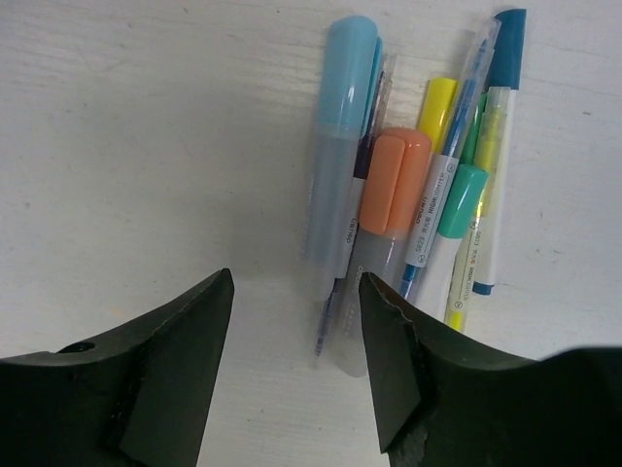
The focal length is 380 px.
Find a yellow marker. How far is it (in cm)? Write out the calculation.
Pixel: (441, 88)
Edges: (429, 138), (445, 77)
Apparent size = sqrt((445 - 429)**2 + (138 - 77)**2) = 63 px
Real size ~ 2.5 cm
Distance from the camera = focal length * real size / apparent size = 380 * 2.5 / 63 = 15.1 cm
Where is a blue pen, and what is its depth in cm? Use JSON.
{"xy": [443, 165], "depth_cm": 15.7}
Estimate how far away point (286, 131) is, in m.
0.171
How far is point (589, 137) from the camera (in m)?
0.169
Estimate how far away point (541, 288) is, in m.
0.190
